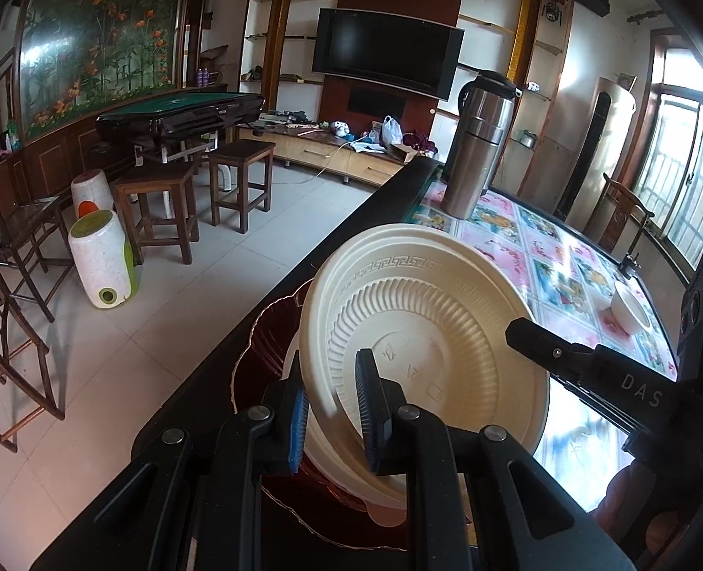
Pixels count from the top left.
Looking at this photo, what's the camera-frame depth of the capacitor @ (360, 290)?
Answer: Can't see any capacitor
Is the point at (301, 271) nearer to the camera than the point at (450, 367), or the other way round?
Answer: The point at (450, 367)
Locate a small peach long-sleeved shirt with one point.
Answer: Not in this picture
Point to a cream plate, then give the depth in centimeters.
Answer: (421, 332), 17 centimeters
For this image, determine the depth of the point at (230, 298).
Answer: 118 centimeters
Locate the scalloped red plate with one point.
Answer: (263, 351)
